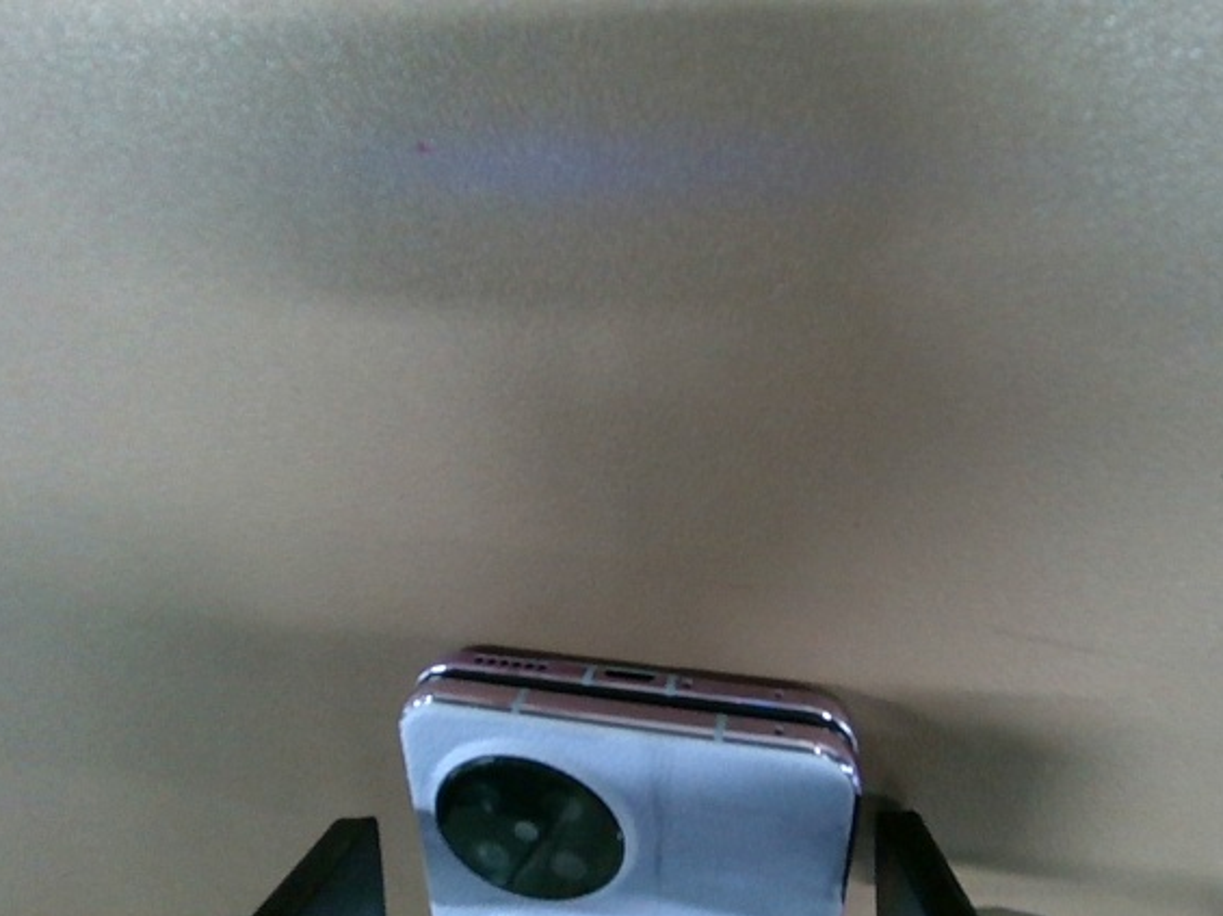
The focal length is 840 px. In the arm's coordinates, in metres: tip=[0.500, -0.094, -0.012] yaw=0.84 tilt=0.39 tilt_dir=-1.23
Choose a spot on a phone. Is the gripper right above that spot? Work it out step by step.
Phone: pixel (639, 869)
Going straight down, the gripper lands at: (629, 828)
Error right in the image ≈ 0.007 m
Error up in the image ≈ 0.012 m (as if seen from straight overhead; perspective puts the point's pixel below the landing spot)
Image right, in the arm's axes = (cos(yaw), sin(yaw)) = (cos(0.84), sin(0.84)) = (0.667, 0.745)
Image up, in the arm's axes = (-sin(yaw), cos(yaw)) = (-0.745, 0.667)
Move = error right × image right + error up × image up = 0.007 × (0.667, 0.745) + 0.012 × (-0.745, 0.667) = (-0.004, 0.013) m
New position = tip + move = (0.500, -0.094) + (-0.004, 0.013) = (0.496, -0.081) m
Length of the move = √((-0.004)² + 0.013²) = 0.014 m
Lined up (within 0.02 m)? 0.014 < 0.02, so yes
